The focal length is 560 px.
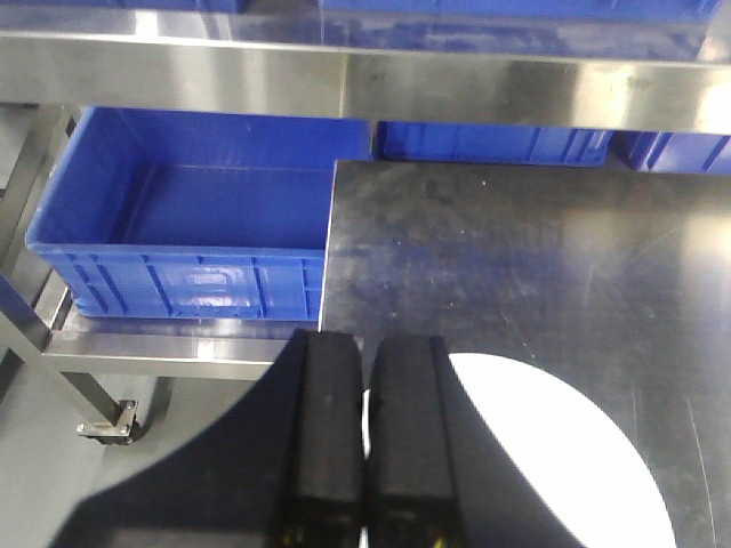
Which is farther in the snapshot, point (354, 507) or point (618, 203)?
point (618, 203)

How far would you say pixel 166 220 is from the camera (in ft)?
3.180

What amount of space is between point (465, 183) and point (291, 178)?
61.2 cm

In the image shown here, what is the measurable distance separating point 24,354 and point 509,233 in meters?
0.711

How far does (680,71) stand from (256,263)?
501mm

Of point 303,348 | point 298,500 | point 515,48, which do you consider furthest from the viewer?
point 515,48

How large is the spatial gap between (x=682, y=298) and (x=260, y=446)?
40.2cm

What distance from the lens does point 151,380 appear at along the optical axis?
1.236 meters

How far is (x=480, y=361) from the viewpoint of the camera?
318 millimetres

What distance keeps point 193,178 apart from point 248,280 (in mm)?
349

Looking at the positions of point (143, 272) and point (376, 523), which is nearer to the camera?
point (376, 523)

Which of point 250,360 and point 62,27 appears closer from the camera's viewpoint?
point 62,27

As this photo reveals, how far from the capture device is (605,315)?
0.388 metres

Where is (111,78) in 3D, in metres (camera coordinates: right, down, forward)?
(-0.177, -0.124, 0.417)

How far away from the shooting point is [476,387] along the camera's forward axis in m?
0.320

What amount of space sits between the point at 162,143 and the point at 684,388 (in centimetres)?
88.9

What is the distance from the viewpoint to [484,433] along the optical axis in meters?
0.086

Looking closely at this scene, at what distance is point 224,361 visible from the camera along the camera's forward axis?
31.38 inches

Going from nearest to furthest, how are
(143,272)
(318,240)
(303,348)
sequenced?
(303,348), (143,272), (318,240)

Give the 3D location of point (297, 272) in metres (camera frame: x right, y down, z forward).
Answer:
(-0.074, 0.033, 0.745)

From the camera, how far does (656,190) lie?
461 millimetres

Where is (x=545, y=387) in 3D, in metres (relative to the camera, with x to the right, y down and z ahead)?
(0.105, 0.077, 0.313)

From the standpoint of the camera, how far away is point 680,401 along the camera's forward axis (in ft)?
1.152
